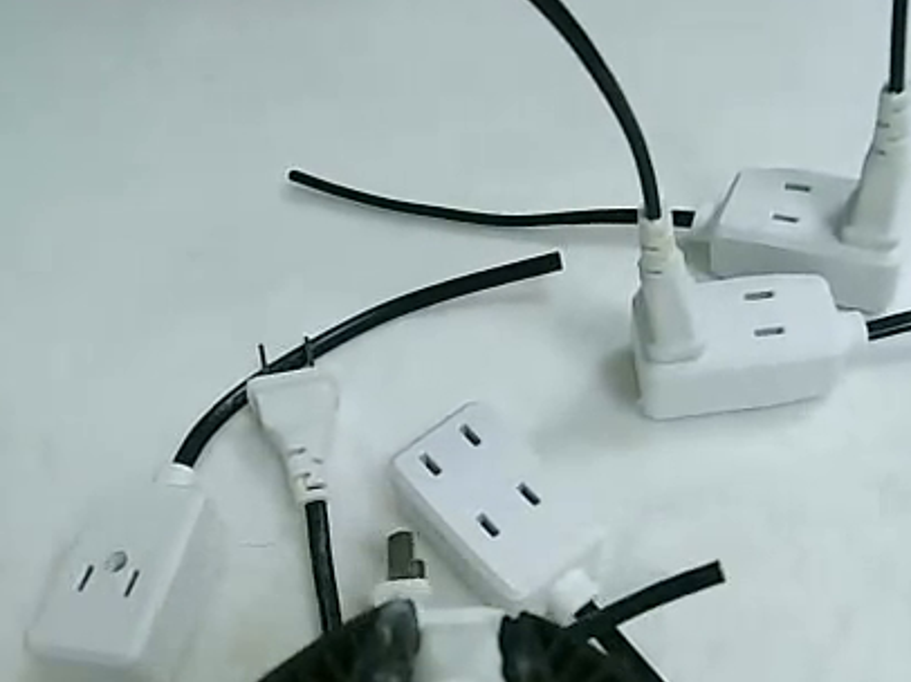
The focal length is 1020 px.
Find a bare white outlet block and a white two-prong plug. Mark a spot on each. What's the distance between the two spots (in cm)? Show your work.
Bare white outlet block: at (492, 503), depth ≈ 23.5 cm
White two-prong plug: at (438, 671), depth ≈ 12.2 cm
Offset across the image ≈ 1.9 cm
Depth offset = 23.5 − 12.2 = 11.3 cm
Distance = √(offset across the image² + depth offset²) = √(1.9² + 11.3²) = 11.5 cm
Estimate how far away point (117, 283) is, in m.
0.325
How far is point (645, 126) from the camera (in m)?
0.323
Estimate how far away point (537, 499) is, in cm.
23.6
